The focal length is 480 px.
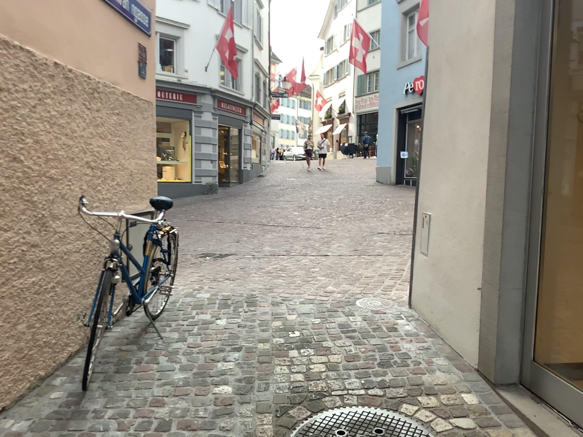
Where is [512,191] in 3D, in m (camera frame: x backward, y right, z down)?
(-2.45, 1.15, -0.14)

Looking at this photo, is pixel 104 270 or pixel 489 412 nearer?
pixel 489 412

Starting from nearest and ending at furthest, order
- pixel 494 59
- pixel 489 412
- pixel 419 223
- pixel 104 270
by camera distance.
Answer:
pixel 489 412 → pixel 494 59 → pixel 104 270 → pixel 419 223

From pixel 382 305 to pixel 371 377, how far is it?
1.14 metres

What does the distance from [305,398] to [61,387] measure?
4.30ft

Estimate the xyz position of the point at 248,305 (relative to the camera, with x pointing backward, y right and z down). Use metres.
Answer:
(-3.85, -0.31, 0.69)

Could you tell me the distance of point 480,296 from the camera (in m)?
2.61

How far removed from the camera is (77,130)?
3045 millimetres

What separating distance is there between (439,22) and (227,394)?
8.76ft

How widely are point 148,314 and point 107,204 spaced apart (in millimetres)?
833

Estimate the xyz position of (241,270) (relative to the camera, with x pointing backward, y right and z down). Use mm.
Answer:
(-4805, -450, 519)

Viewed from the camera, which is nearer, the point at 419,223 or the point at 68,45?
the point at 68,45

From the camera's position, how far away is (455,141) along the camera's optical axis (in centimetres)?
297

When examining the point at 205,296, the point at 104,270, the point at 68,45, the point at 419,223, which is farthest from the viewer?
the point at 205,296

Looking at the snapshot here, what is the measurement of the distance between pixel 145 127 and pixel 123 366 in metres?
2.19

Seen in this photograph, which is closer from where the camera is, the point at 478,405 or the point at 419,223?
the point at 478,405

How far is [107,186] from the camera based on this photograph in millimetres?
3469

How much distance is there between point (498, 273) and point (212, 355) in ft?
5.67

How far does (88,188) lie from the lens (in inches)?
126

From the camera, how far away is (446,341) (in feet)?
10.1

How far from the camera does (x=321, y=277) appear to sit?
179 inches

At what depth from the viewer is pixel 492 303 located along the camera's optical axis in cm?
251

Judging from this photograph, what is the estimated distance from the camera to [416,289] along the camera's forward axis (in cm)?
356
